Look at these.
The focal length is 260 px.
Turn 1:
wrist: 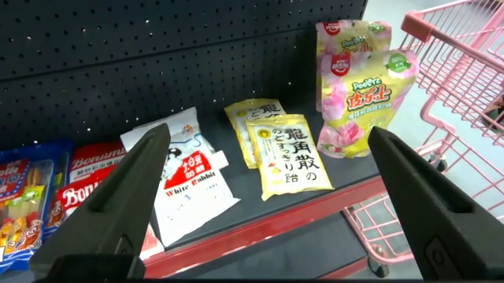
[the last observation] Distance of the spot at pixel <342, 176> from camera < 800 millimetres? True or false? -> true
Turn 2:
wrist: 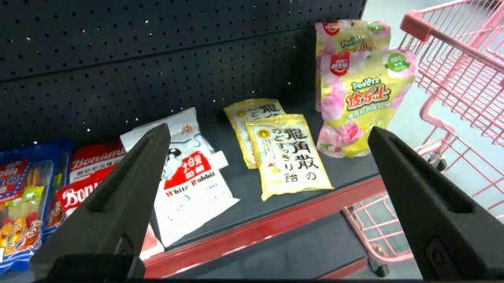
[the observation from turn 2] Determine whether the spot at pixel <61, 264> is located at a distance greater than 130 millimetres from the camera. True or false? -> false
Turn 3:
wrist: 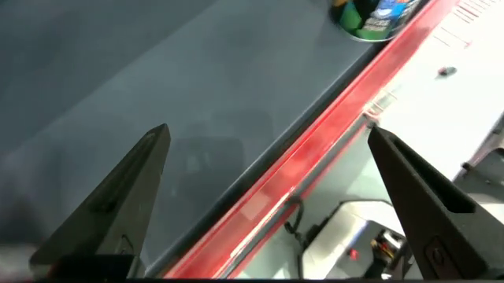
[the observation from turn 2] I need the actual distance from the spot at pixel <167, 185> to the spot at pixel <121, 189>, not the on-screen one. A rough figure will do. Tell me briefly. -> About 357 millimetres, straight-line.
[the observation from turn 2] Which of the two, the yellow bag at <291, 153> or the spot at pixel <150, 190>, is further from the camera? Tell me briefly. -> The yellow bag at <291, 153> is further.
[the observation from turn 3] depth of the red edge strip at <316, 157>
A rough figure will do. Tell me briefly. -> 210 millimetres.
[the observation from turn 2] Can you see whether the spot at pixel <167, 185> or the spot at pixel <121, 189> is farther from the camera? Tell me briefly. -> That would be the spot at pixel <167, 185>.
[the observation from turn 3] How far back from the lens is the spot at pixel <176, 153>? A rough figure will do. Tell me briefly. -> About 185 millimetres.
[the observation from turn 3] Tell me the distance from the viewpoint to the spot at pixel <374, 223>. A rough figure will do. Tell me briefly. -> About 880 millimetres from the camera.
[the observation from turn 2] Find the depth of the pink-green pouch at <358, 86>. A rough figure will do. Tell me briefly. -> 437 millimetres from the camera.
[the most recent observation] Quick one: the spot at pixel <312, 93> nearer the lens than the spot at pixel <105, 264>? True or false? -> false
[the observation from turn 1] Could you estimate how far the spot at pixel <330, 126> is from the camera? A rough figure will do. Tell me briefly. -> 479 millimetres, roughly.
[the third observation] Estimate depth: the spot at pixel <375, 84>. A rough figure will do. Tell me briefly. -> That's 231 millimetres.
